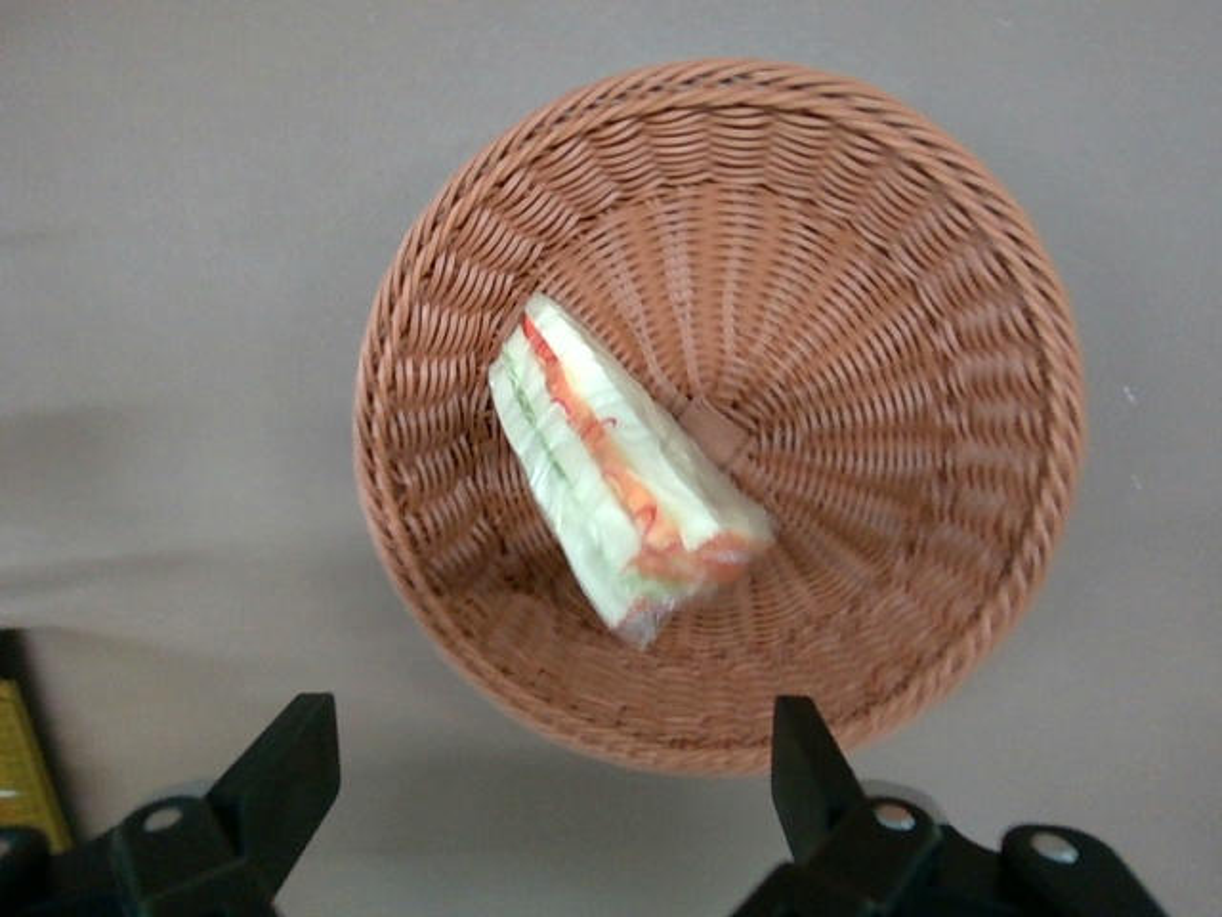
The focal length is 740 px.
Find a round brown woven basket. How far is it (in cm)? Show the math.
Location: (917, 289)
Edges: (450, 654), (991, 176)
Size in the image = sqrt((991 - 450)^2 + (654 - 176)^2) = 722 px
True size: about 28.9 cm
Distance from the camera = focal length * true size / size in the image = 740 * 28.9 / 722 = 29.6 cm
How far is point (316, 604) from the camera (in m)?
0.386
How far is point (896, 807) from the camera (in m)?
0.103
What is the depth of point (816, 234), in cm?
31.7
